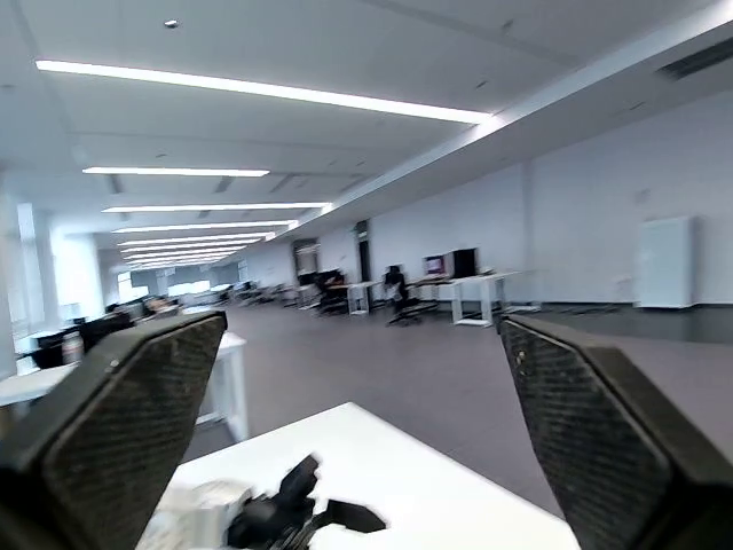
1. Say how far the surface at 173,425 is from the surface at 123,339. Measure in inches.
Around 0.8 inches
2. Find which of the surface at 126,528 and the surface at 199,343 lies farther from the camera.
The surface at 199,343
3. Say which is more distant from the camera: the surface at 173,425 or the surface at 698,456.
The surface at 173,425
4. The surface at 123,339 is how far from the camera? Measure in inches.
Around 2.6 inches
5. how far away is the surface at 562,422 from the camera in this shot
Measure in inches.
Around 2.7 inches
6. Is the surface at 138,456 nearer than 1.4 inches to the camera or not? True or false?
False
